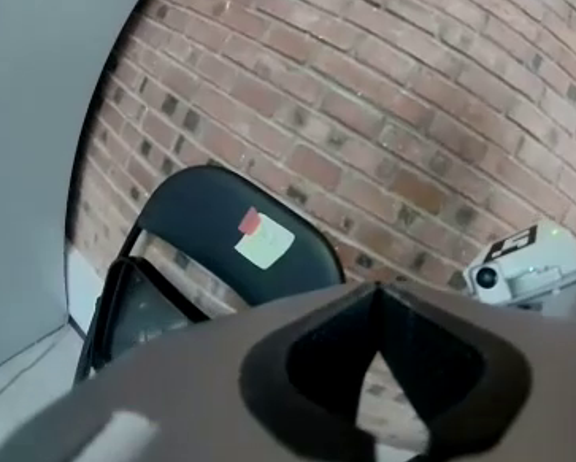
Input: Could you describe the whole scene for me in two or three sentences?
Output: A black chair with a pale yellowish note and a small red one on its backrest stands against a reddish-brown brick wall, with a plain grey surface to the left. On the right is a white device with a round dark lens-like part and a black-and-white label. A blurry grey surface and the dark jaws of a gripper fill the foreground, and the whole view is tilted.
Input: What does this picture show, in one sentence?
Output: It shows a tilted, close-up view past a dark gripper toward a black chair with paper notes stuck to its back, standing in front of a brick wall.
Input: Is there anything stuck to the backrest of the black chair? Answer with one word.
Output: Yes
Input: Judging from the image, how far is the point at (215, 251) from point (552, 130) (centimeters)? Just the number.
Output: 70.7
